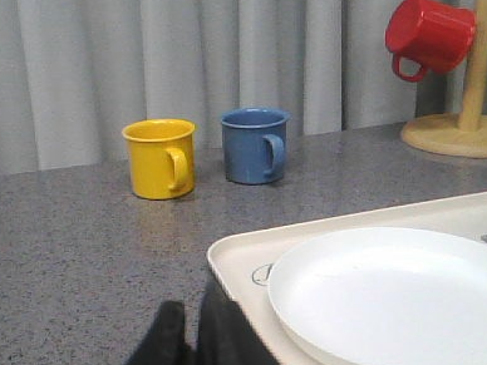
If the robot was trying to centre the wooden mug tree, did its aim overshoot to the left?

yes

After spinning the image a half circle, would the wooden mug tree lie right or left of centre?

left

